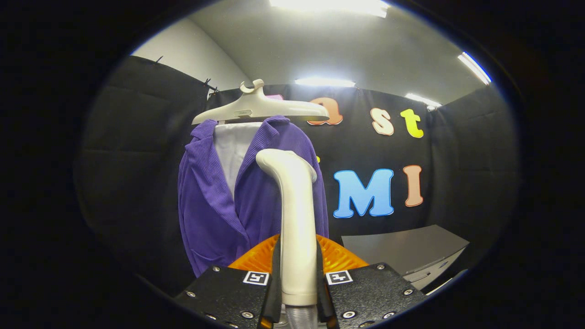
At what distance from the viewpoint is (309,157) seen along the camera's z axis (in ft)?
0.98

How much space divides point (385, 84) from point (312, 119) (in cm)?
328.6

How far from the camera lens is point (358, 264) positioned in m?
0.08

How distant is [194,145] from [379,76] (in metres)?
3.31

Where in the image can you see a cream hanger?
[260, 109]

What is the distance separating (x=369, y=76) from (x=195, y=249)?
137.80 inches

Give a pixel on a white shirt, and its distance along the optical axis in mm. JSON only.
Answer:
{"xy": [233, 151], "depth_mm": 316}

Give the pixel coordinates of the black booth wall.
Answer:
(466, 173)

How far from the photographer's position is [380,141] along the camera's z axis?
0.82m

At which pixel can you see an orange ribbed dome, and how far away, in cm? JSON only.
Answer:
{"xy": [340, 258], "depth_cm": 8.8}

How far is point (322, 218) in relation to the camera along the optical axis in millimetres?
302

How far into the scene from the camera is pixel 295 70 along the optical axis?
2345mm

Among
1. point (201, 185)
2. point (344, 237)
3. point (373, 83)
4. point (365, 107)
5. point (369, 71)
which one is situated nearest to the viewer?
point (201, 185)

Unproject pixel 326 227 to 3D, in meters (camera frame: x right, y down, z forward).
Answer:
(0.069, 0.158, 0.335)

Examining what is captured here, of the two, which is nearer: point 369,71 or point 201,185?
point 201,185

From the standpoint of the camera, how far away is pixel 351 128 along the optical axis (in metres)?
0.86

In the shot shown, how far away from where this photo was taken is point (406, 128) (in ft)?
2.67

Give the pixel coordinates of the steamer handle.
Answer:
[295,219]

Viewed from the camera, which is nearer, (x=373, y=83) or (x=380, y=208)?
(x=380, y=208)

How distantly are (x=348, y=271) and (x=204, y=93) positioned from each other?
1473 mm

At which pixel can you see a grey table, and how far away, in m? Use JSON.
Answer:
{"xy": [402, 251], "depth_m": 0.334}

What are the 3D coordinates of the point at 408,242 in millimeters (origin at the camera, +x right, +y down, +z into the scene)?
(414, 308, 377)

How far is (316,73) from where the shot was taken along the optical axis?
2416mm
